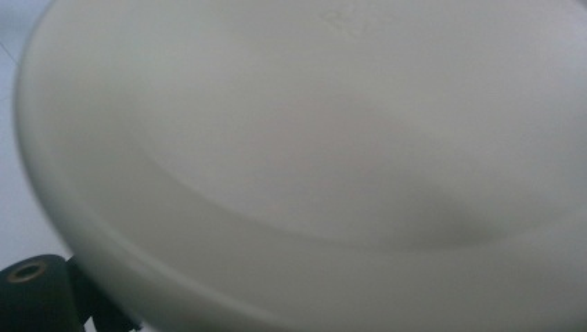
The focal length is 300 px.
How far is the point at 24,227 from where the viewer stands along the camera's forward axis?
0.610 feet

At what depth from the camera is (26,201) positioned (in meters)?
0.196
